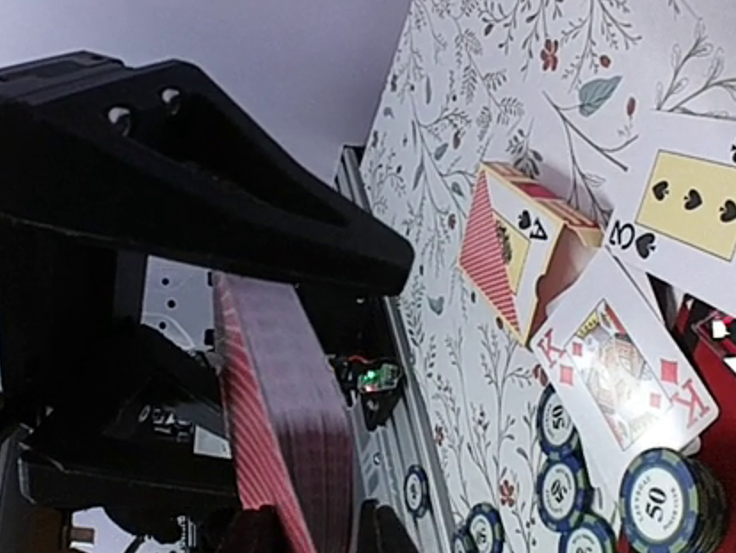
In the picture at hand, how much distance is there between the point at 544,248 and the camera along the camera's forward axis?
10.53 inches

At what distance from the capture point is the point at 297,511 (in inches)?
3.19

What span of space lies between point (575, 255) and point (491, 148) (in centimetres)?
12.8

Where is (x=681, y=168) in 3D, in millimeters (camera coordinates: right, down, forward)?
(120, -38, 209)

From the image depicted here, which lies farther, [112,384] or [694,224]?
[694,224]

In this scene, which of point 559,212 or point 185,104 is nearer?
point 185,104

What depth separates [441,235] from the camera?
16.85 inches

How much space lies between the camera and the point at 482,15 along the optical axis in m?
0.376

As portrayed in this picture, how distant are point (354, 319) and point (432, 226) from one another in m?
0.130

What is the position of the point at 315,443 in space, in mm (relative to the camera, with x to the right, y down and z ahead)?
(-7, 23, 82)

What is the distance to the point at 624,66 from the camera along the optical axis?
246mm

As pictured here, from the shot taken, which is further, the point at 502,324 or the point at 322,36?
the point at 322,36

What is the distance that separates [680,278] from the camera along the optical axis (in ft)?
0.657

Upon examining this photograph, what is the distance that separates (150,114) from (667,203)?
7.39 inches

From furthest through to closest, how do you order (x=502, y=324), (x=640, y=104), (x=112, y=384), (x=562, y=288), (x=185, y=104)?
(x=502, y=324)
(x=562, y=288)
(x=640, y=104)
(x=112, y=384)
(x=185, y=104)

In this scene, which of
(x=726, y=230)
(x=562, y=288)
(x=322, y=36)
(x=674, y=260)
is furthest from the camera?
(x=322, y=36)

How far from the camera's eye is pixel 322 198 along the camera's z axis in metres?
0.125

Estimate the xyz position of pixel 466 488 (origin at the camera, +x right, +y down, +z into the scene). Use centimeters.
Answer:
(6.3, 13.2, 36.1)

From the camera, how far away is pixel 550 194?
293mm

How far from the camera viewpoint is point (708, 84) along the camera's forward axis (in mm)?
199

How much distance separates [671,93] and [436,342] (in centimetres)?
24.7

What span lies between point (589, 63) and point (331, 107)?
1.349 feet

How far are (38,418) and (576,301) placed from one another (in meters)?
0.213
